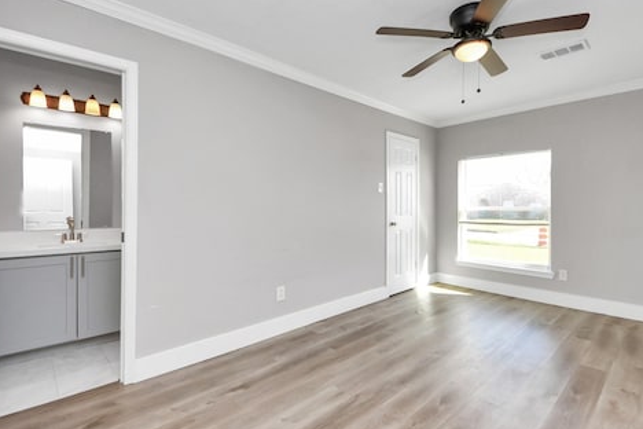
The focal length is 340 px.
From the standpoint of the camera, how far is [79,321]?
3245 millimetres

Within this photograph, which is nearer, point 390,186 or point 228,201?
point 228,201

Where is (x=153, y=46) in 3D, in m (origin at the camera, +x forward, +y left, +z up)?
(2.66, 1.23, 1.27)

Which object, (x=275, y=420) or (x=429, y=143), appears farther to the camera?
(x=429, y=143)

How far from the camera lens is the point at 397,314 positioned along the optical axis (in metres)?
3.90

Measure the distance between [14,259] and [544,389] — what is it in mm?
4072

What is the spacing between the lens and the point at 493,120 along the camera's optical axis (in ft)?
15.0

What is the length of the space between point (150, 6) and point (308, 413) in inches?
115

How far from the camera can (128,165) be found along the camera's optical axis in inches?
101

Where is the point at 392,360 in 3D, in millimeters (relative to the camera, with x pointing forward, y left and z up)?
(2782, -603, -1195)

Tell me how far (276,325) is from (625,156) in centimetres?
423

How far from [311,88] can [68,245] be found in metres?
2.65

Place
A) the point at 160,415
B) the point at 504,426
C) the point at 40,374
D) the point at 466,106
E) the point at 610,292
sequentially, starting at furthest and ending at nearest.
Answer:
1. the point at 466,106
2. the point at 610,292
3. the point at 40,374
4. the point at 160,415
5. the point at 504,426

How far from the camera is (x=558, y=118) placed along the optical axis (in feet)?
12.9

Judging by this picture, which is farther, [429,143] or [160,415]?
[429,143]

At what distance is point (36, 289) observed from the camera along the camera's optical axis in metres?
3.07

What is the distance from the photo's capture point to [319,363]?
280 cm

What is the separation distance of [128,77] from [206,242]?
4.39 feet

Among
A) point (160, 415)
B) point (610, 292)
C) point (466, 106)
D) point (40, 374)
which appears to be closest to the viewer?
point (160, 415)

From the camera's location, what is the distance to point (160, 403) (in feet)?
7.72

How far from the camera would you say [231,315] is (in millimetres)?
3106

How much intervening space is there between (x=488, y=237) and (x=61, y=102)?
17.2 ft

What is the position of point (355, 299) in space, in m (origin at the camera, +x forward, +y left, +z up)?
(4.14, -0.44, -1.02)
